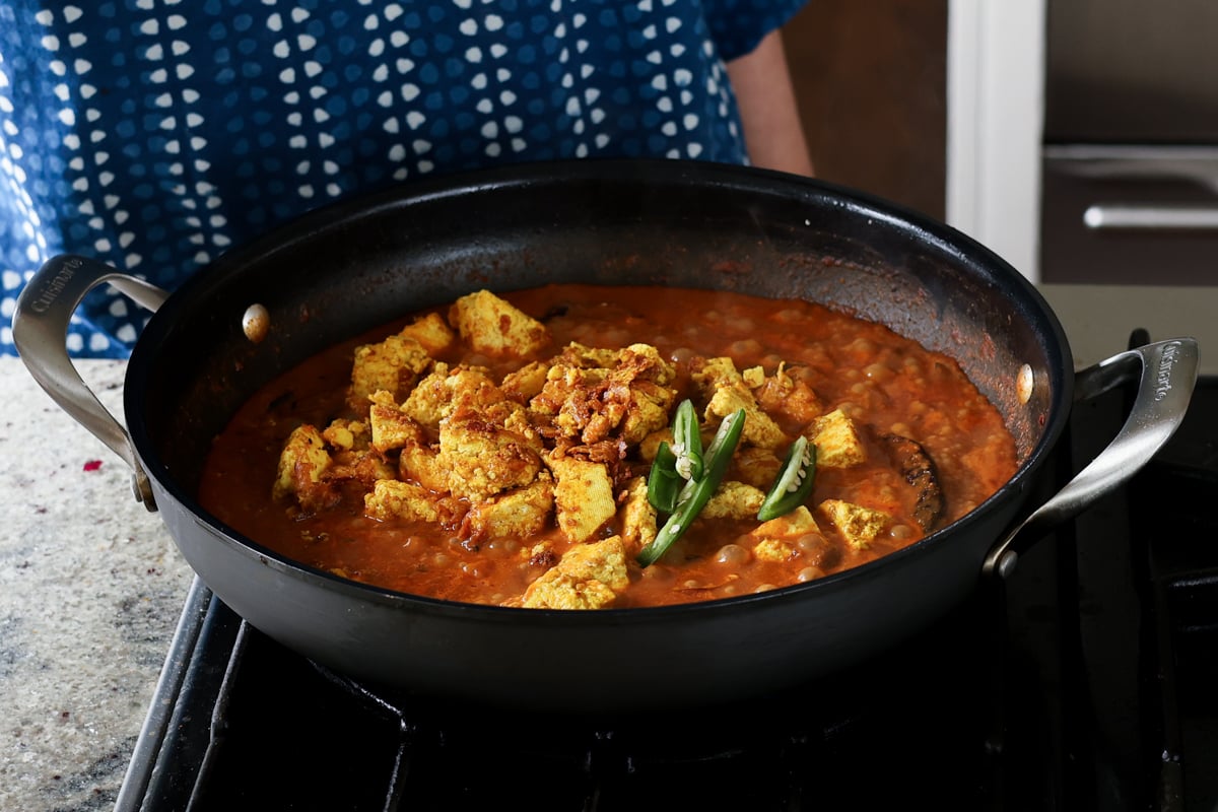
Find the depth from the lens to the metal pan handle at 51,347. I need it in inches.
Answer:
about 27.2 inches
